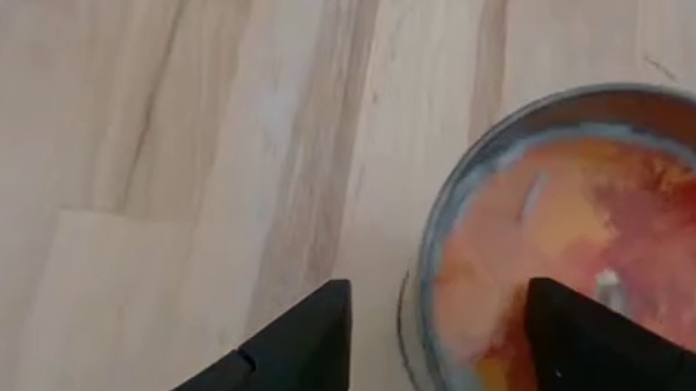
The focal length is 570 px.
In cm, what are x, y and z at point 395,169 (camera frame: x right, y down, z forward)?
(1.6, -0.8, 18.0)

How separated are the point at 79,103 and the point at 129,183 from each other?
3.4cm

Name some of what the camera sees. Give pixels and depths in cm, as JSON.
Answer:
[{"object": "orange candle tin", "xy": [642, 271], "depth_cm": 10.7}]

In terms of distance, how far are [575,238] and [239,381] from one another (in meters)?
0.073

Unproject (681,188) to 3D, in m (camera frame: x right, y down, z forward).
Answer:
(0.069, -0.001, 0.111)

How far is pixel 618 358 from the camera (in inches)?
2.75

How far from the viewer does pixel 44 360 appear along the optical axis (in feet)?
0.562

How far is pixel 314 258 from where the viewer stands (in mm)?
174

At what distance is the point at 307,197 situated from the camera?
0.179 m

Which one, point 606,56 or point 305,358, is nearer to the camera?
point 305,358

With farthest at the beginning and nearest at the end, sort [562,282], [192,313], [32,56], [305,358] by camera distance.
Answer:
[32,56]
[192,313]
[562,282]
[305,358]

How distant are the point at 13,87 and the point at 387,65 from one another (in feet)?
0.412

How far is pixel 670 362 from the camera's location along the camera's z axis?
67 mm

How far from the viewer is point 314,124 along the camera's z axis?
0.185 metres

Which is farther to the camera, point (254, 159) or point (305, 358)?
point (254, 159)

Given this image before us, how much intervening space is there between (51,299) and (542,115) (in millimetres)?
153

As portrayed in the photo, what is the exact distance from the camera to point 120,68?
0.194m

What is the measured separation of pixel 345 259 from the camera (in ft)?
0.569
